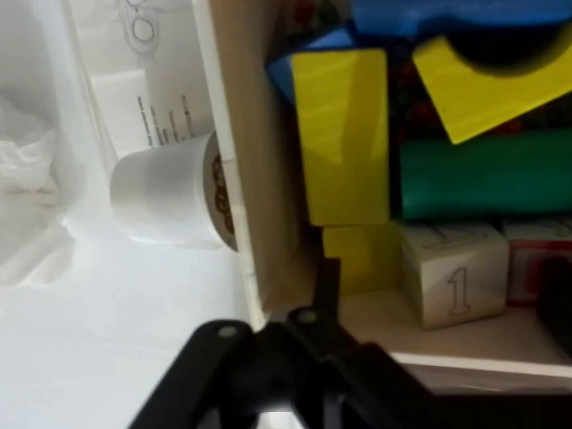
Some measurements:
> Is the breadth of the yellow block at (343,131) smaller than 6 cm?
Yes.
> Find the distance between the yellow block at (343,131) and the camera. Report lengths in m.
0.156
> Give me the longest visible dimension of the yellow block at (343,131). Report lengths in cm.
5.8
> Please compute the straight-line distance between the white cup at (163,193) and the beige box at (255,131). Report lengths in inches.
1.8
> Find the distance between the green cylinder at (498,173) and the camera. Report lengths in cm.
15.3
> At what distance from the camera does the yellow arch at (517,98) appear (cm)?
13.9
